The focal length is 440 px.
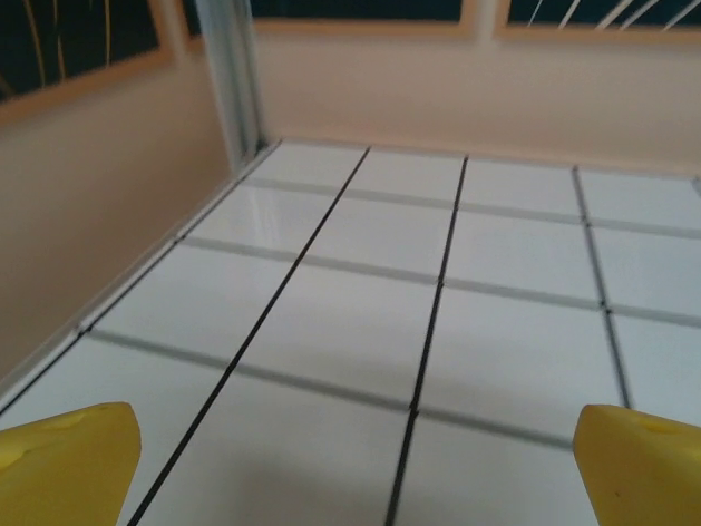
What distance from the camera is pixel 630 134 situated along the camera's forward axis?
0.420 meters

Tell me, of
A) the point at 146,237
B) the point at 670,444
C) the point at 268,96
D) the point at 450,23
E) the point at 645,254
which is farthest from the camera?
the point at 268,96

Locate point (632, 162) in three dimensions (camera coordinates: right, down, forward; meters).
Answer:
(0.278, -0.099, 0.432)

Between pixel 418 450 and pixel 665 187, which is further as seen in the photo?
pixel 665 187

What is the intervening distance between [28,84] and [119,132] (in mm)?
73

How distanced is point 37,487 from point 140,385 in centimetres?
17.9

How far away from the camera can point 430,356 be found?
240mm

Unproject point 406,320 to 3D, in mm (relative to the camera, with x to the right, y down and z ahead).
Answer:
(33, 34, 262)

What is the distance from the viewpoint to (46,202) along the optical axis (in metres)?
0.293

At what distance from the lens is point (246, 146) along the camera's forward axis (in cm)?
51.6

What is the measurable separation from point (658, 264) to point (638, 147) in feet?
0.605

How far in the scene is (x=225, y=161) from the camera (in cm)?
49.1

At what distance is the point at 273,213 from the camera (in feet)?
1.201

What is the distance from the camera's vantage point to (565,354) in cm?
23.8

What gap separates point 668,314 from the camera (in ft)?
0.849

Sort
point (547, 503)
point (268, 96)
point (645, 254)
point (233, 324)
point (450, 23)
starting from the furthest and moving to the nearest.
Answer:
point (268, 96)
point (450, 23)
point (645, 254)
point (233, 324)
point (547, 503)

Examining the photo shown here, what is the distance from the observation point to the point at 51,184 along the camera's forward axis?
298 mm

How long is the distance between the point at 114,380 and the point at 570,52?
0.444 meters

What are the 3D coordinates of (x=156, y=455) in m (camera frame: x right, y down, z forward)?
(-0.089, 0.088, 0.199)

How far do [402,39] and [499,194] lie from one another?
0.186 metres

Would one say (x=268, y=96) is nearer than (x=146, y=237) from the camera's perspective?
No

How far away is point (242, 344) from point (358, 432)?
86mm

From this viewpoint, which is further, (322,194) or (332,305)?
(322,194)
